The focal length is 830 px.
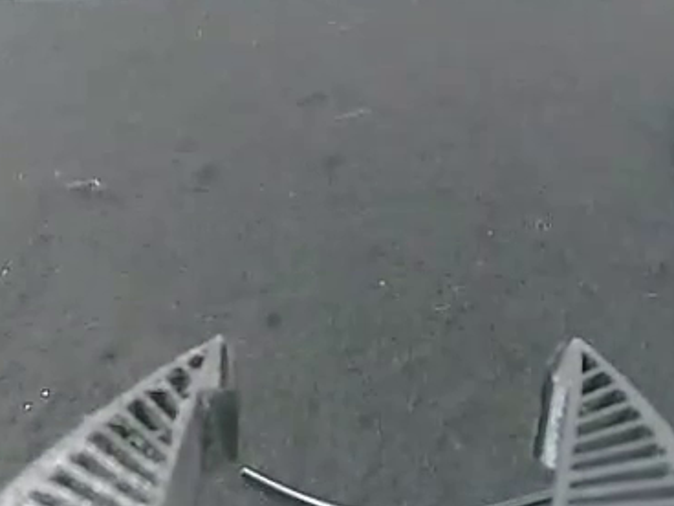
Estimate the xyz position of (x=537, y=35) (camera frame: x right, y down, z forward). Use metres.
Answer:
(0.087, -0.094, 0.362)

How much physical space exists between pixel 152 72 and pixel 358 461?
0.21 metres

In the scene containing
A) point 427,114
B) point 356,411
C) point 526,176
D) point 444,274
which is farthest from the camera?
point 427,114

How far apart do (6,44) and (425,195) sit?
22.7 cm

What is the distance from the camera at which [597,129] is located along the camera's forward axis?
32.1cm

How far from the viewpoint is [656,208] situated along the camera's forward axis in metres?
0.29

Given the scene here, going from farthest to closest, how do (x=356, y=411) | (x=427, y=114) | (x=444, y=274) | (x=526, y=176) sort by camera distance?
(x=427, y=114), (x=526, y=176), (x=444, y=274), (x=356, y=411)

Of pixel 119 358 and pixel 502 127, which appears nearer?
pixel 119 358

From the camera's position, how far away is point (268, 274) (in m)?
0.29

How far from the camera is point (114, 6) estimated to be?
16.16 inches

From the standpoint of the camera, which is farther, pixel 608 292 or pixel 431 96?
pixel 431 96

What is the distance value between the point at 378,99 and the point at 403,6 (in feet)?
0.22

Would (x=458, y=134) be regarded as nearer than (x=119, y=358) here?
No

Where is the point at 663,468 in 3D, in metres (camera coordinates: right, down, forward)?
(0.038, 0.025, 0.100)

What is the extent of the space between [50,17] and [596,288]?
0.967 feet

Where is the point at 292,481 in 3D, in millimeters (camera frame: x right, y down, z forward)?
(-13, 65, 240)

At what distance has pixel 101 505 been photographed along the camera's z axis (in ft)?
0.31

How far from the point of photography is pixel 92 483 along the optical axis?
9.6 centimetres

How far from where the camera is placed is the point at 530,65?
35.0cm

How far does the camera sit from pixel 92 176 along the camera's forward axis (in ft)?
1.08

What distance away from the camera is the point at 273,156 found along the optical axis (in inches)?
12.92

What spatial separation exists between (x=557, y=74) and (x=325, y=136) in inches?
3.92

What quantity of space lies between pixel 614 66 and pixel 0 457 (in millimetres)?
272
